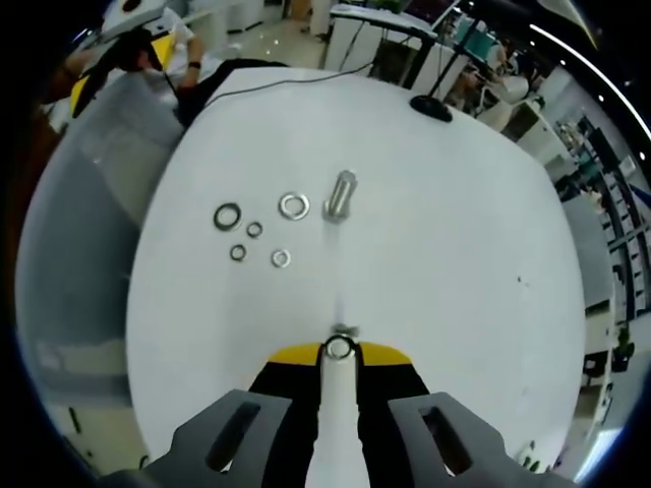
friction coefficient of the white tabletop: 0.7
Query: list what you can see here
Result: A white table, a bolt, several metal rings, a translucent grey bin, gripper fingers, a black stand, a cable and shelves in the background.
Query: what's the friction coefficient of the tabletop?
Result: The tabletop's friction coefficient is 0.7.
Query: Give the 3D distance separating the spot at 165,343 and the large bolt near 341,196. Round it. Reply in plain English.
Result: It comes to 24 centimeters.
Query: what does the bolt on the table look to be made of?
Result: Shiny metal, probably steel
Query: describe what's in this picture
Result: A gripper with black and yellow fingertips holds a small ring-shaped metal part over a white table with loose hardware on it, in a busy indoor workspace.
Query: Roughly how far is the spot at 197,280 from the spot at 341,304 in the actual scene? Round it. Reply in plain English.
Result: It's about 15 centimeters.
